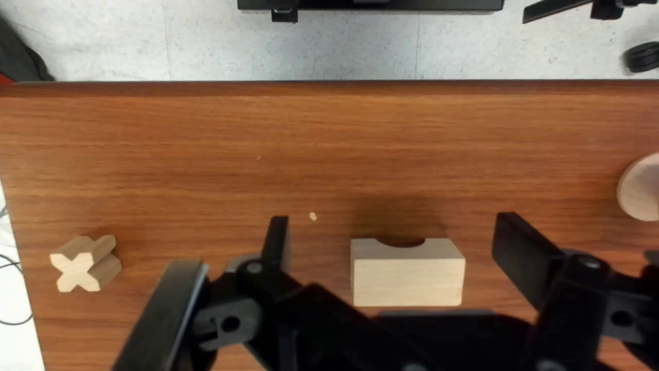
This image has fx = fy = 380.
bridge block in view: YES.
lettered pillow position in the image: No lettered pillow in view.
